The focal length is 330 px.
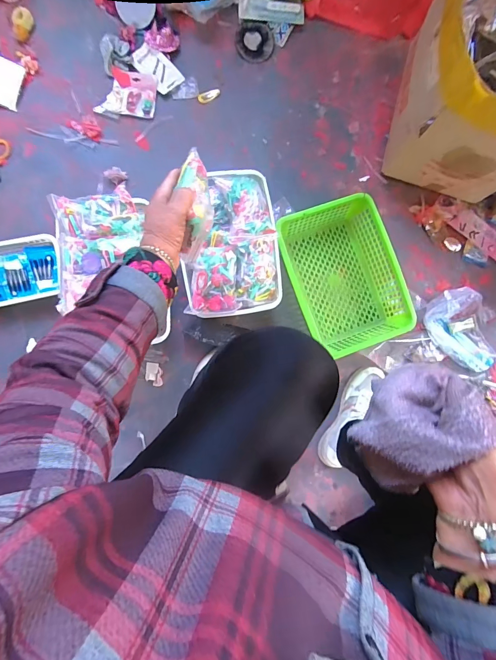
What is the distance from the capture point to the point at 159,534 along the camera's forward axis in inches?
7.56

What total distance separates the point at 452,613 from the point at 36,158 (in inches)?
39.80

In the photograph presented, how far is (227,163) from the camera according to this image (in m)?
0.787

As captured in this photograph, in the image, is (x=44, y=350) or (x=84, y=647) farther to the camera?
(x=44, y=350)

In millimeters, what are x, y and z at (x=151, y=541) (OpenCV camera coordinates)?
(-55, 120, 187)

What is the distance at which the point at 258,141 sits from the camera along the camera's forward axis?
809 millimetres

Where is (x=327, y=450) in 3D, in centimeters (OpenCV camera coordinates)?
(18.1, 27.4, 75.1)

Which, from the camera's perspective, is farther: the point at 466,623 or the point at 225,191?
the point at 225,191

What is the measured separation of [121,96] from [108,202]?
0.340 meters

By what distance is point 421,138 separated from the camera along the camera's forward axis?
686 mm

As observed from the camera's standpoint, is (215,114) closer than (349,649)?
No

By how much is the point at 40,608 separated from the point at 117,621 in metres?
0.032

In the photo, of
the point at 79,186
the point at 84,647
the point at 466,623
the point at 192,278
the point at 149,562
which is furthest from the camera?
the point at 79,186

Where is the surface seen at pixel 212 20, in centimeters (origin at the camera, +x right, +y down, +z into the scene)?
(-8.6, -75.9, 80.8)

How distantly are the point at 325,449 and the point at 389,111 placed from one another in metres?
0.856

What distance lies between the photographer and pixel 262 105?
0.814 meters

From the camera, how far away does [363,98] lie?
2.765 feet

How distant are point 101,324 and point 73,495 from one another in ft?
0.697

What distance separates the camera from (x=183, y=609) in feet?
0.542

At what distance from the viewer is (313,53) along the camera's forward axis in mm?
829

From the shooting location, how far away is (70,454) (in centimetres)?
19.8

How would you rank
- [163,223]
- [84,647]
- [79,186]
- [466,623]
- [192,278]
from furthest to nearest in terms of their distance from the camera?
[79,186], [192,278], [163,223], [466,623], [84,647]

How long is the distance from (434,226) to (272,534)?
2.822 feet
